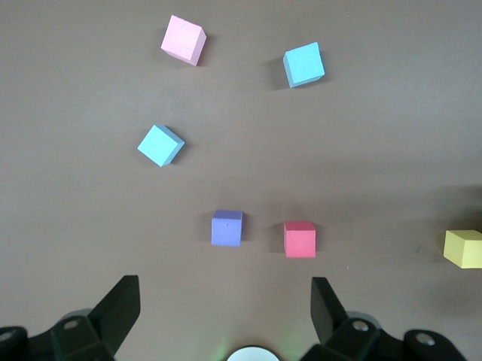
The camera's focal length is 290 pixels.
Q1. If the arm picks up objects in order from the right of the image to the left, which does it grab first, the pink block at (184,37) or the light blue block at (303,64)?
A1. the light blue block

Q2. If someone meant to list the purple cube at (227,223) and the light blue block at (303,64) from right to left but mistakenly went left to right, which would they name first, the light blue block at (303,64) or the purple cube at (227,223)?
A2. the purple cube

